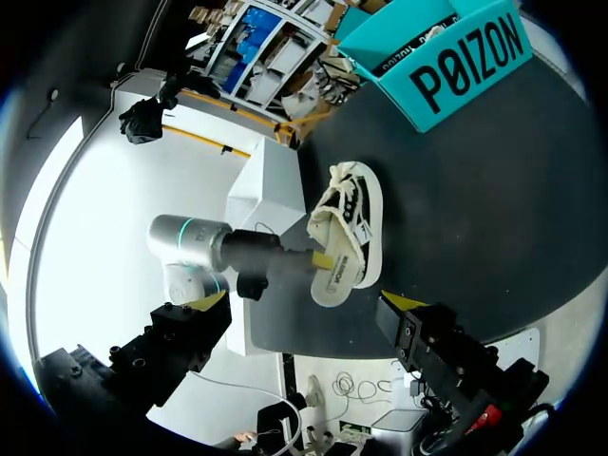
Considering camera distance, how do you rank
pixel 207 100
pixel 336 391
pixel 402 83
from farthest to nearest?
pixel 207 100
pixel 336 391
pixel 402 83

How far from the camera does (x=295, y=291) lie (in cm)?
52.8

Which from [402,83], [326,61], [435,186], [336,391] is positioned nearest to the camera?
[402,83]

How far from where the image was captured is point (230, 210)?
2.760 feet

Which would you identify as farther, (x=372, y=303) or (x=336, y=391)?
(x=336, y=391)

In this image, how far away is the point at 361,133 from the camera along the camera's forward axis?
18.14 inches

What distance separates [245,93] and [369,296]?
264.5cm

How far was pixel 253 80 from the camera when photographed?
171.4 centimetres

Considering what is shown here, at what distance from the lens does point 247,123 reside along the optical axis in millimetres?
2117

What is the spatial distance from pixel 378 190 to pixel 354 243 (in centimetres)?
13.1

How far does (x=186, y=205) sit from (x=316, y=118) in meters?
1.648

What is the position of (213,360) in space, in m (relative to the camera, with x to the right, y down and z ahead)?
(-0.714, 1.050, 1.183)

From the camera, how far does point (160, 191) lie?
1.452m

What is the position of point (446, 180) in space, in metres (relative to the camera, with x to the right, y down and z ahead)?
(0.235, -0.076, 0.266)

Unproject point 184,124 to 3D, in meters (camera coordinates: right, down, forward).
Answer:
(-1.409, -1.184, 1.828)

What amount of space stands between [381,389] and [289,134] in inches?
103.26

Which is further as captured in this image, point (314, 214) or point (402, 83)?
point (314, 214)

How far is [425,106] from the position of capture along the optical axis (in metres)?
0.257

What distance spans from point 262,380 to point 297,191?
1.656 metres

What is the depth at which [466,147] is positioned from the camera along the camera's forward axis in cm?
23.6

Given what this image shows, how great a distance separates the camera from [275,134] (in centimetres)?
219.1

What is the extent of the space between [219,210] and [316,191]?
146.7cm

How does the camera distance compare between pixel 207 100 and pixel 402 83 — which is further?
pixel 207 100
